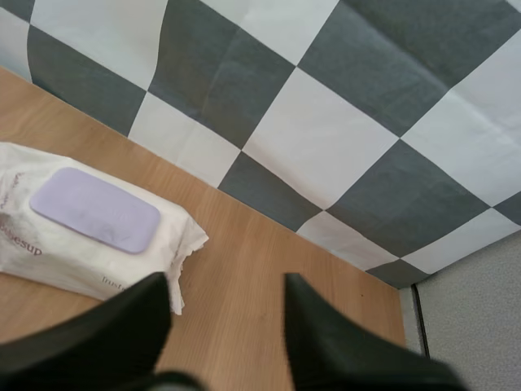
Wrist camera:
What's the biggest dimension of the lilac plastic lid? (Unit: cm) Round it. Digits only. 11
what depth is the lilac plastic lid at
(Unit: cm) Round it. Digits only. 30
